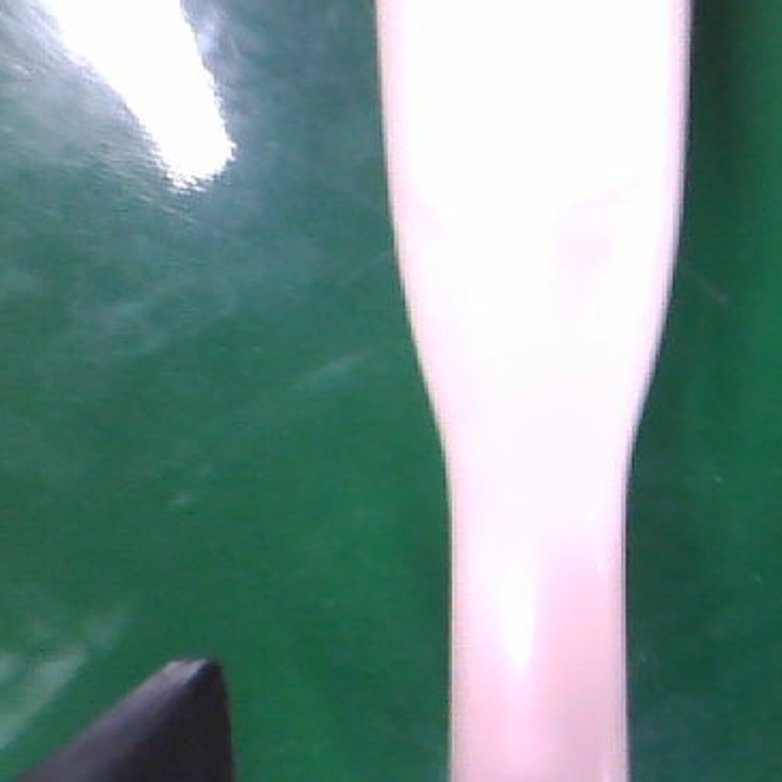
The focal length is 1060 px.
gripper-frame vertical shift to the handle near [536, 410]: 3 centimeters up.
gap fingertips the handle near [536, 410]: 4 centimeters.
